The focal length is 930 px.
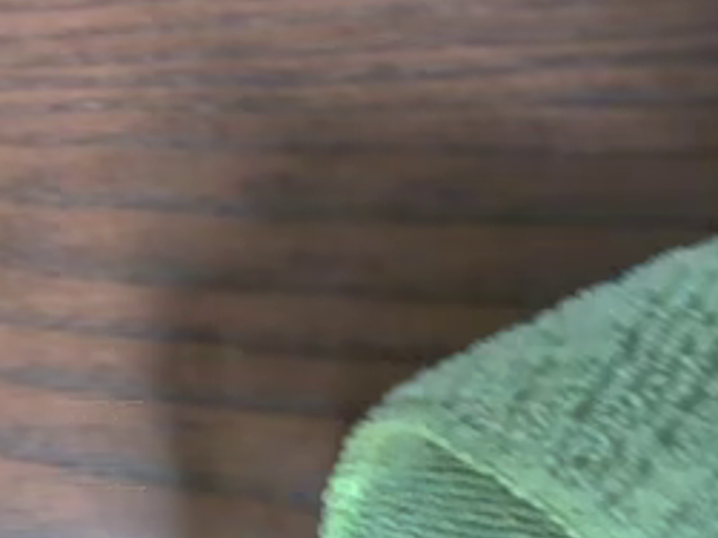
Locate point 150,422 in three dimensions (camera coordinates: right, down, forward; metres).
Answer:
(-0.035, 0.025, 0.151)

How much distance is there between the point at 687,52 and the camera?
150 mm

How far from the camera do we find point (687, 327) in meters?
0.132

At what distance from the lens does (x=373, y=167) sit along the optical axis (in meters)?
0.153

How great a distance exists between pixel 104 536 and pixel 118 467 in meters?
0.011

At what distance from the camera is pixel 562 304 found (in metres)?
0.146

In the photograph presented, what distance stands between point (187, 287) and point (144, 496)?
0.035m

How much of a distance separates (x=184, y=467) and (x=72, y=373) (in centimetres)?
2.5

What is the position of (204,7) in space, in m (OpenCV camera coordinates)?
(-0.027, -0.046, 0.161)

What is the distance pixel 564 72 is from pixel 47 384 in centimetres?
9.9

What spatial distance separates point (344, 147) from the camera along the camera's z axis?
0.154m

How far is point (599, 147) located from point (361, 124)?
37 mm

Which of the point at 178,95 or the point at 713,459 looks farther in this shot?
the point at 178,95

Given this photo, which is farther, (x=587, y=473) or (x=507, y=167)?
(x=507, y=167)

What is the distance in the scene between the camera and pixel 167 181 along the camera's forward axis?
0.516ft

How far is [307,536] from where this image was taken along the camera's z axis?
14.5 centimetres

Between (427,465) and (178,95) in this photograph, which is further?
(178,95)

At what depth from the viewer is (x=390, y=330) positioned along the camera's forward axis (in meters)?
0.149

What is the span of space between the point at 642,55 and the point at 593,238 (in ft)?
0.098

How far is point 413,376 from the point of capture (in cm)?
14.7

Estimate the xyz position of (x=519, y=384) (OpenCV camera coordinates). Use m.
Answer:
(0.021, 0.016, 0.131)
